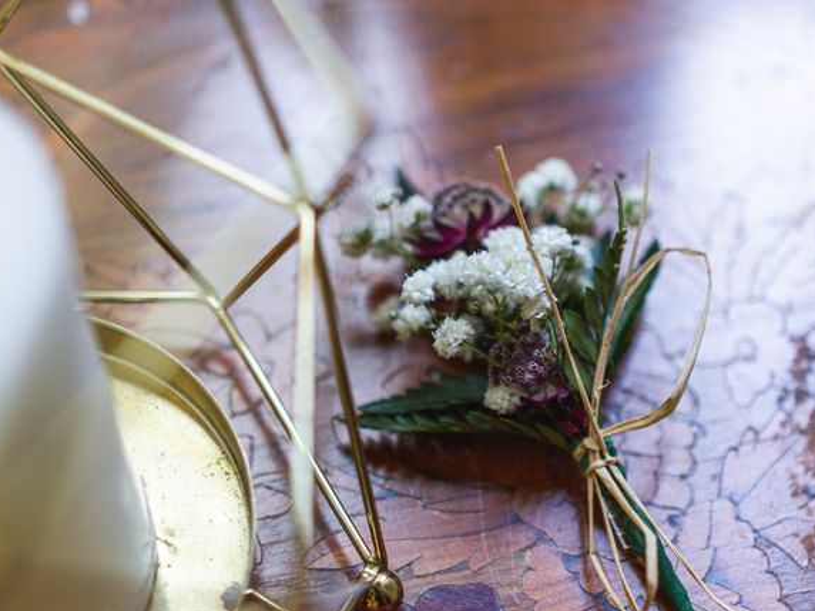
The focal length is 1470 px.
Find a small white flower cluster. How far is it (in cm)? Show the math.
Location: (489, 275)
Edges: (378, 315), (631, 207)
Apparent span = √((631 − 378)² + (315 − 207)²) = 275 px
Physical span ≈ 6.2 cm
Distance from the camera = focal length × physical span / apparent span = 1470 × 6.2 / 275 = 33.1 cm
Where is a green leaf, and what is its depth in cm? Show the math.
Location: (460, 425)
Edges: (359, 418), (564, 437)
Apparent span = √((564 − 359)² + (437 − 418)²) = 206 px
Physical span ≈ 4.6 cm
Distance from the camera = focal length × physical span / apparent span = 1470 × 4.6 / 206 = 32.8 cm
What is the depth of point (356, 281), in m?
0.362
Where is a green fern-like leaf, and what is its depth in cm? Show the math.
Location: (631, 312)
Edges: (609, 372), (657, 241)
Apparent span = √((657 − 609)² + (372 − 241)²) = 140 px
Physical span ≈ 3.3 cm
Distance from the camera = focal length × physical span / apparent span = 1470 × 3.3 / 140 = 34.6 cm
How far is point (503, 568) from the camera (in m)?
0.310
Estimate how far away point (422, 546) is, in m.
0.314
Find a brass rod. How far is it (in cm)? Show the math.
Location: (305, 368)
Edges: (302, 536), (305, 205)
Apparent span = √((305 − 302)² + (536 − 205)²) = 331 px
Physical span ≈ 5.9 cm
Distance from the camera = focal length × physical span / apparent span = 1470 × 5.9 / 331 = 26.2 cm
